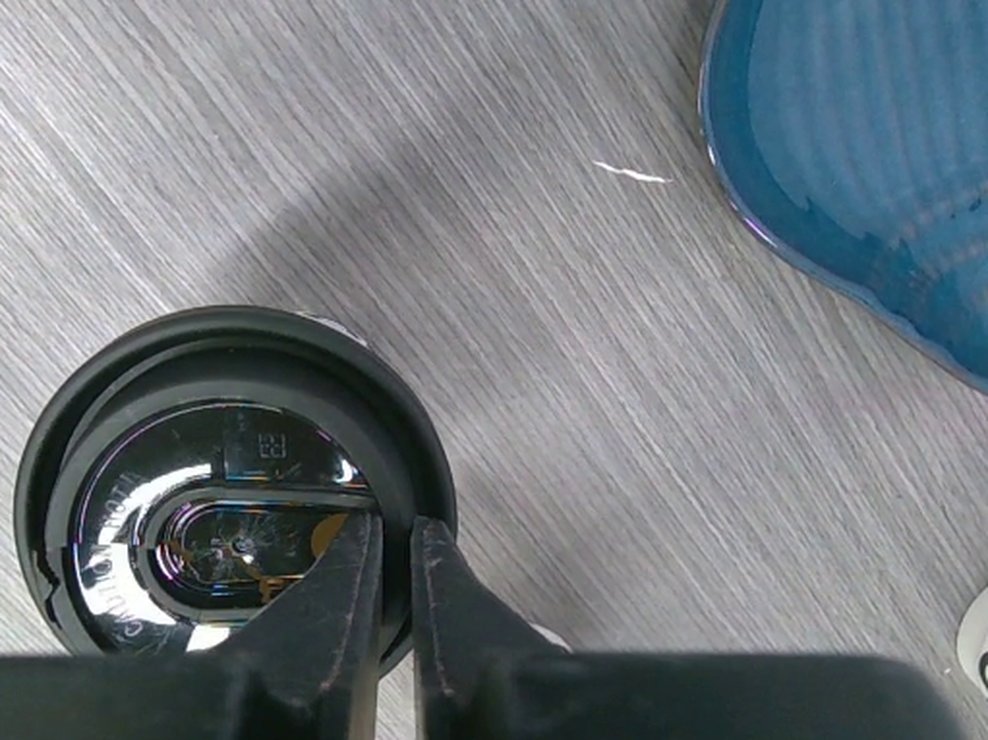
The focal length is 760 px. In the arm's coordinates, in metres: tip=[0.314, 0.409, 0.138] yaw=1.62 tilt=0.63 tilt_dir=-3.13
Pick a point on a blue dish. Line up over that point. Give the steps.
Blue dish: at (863, 101)
Where the gripper would land: (394, 534)
Offset right in the image: about 0.144 m
Offset up in the image: about 0.101 m
Image right, in the arm's axes = (cos(yaw), sin(yaw)) = (cos(1.62), sin(1.62)) = (-0.049, 0.999)
Image up, in the arm's axes = (-sin(yaw), cos(yaw)) = (-0.999, -0.049)
Move = offset right * image right + offset up * image up = 0.144 * (-0.049, 0.999) + 0.101 * (-0.999, -0.049) = (-0.108, 0.139) m
Goal = tip + move = (0.314, 0.409) + (-0.108, 0.139) = (0.206, 0.548) m
Length of the move = sqrt((-0.108)^2 + 0.139^2) = 0.176 m
Lined up already (within 0.02 m)? 0.176 >= 0.02, so no
